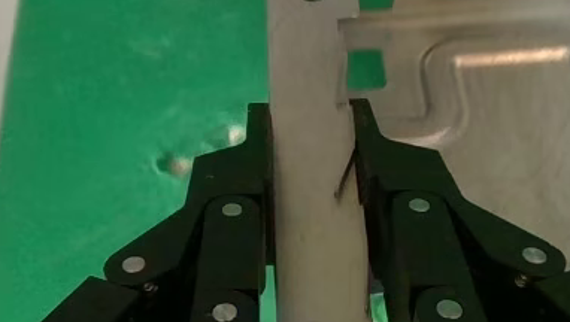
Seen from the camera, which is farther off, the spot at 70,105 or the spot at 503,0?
The spot at 70,105
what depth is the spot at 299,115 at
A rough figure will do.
0.16 m
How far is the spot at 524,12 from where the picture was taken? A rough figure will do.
0.20 m
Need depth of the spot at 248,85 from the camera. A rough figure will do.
0.23 m
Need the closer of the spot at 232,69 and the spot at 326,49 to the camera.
The spot at 326,49
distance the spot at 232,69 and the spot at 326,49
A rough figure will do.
0.07 m
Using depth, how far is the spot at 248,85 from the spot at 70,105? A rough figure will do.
0.08 m
